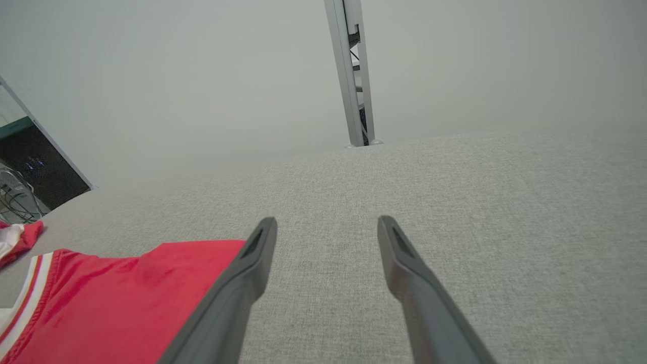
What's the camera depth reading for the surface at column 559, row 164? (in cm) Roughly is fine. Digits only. 25
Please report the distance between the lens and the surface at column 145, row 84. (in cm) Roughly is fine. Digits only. 62
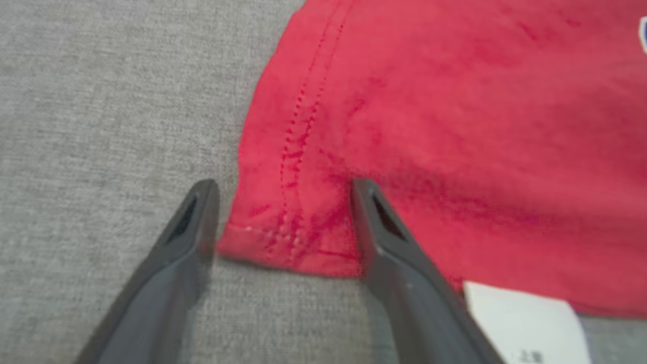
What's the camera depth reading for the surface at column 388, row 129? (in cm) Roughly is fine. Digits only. 11
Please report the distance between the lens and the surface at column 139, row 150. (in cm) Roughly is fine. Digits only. 10
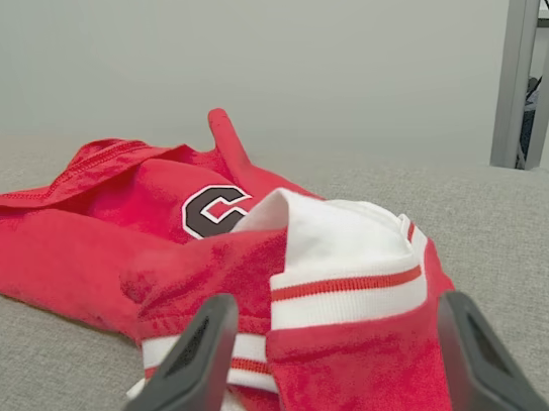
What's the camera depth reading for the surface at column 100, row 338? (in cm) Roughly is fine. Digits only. 25
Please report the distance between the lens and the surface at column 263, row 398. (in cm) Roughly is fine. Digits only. 15
